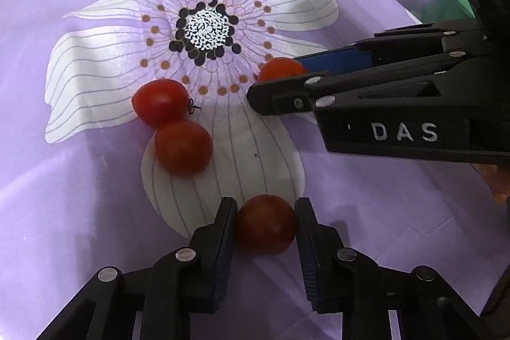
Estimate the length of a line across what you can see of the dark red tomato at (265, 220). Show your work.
True size ~ 2.6 cm
Edge pixels: (265, 194), (265, 254)
Size in pixels = 254 - 194 = 60 px
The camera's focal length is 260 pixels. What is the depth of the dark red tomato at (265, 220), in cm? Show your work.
Depth = focal length * true size / size in pixels = 260 * 2.6 / 60 = 11.3 cm
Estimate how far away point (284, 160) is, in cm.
14.7
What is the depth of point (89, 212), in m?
0.09
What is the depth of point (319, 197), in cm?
13.9
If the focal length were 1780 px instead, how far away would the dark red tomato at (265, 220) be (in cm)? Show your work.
Depth = focal length * true size / size in pixels = 1780 * 2.6 / 60 = 77.1 cm
